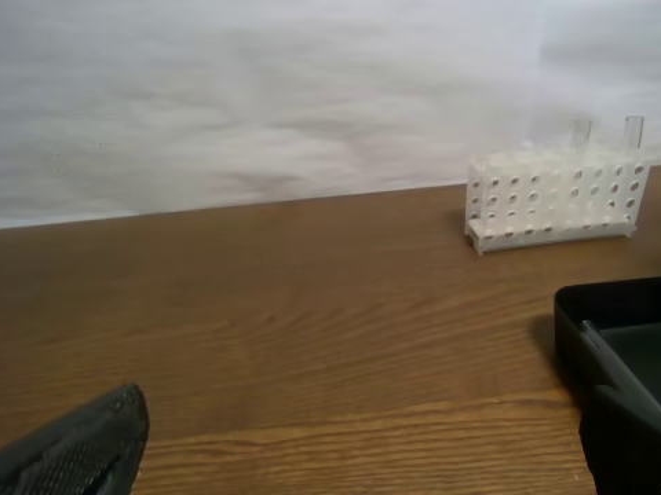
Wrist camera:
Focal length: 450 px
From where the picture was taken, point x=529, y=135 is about 60.1 cm away.
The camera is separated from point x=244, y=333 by 39.4 cm.
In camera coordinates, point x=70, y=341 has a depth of 40.9 cm.
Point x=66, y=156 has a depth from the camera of 59.2 cm.
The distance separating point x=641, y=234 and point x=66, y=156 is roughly 69.7 cm.
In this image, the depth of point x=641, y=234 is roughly 46.6 cm.
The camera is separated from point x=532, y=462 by 25.9 cm.
